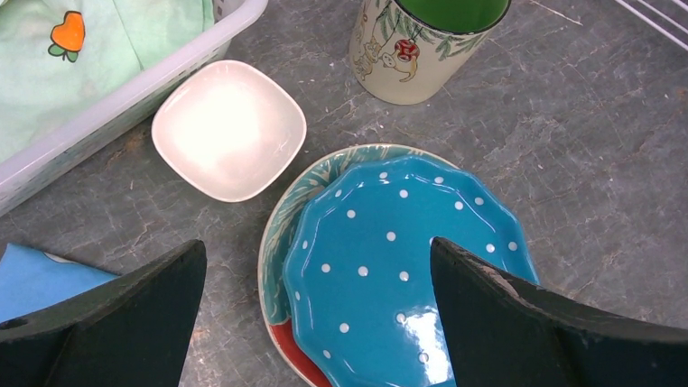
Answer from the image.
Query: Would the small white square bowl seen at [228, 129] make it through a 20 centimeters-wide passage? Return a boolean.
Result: true
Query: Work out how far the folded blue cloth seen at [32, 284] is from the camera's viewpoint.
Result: 28.0 centimeters
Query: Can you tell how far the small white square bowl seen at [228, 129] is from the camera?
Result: 31.9 centimeters
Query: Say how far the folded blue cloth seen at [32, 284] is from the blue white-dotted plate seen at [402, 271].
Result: 27.5 centimeters
